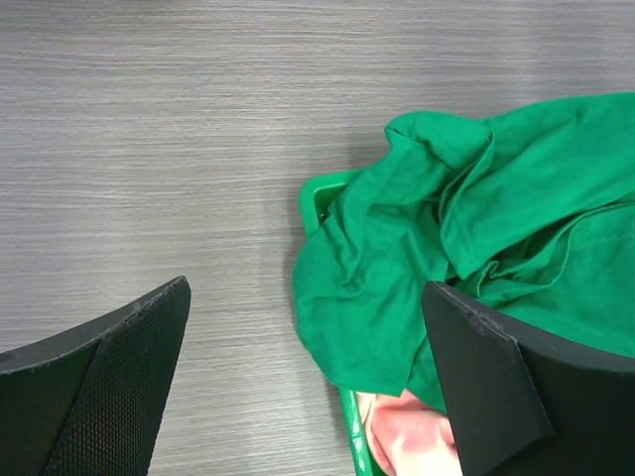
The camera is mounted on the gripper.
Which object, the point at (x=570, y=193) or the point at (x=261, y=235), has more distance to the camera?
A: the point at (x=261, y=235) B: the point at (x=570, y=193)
A
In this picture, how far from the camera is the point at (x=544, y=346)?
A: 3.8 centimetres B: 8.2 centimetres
B
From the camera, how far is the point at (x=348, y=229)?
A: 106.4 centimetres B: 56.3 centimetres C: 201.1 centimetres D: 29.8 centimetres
D
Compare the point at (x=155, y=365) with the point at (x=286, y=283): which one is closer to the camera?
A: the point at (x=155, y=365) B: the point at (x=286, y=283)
A
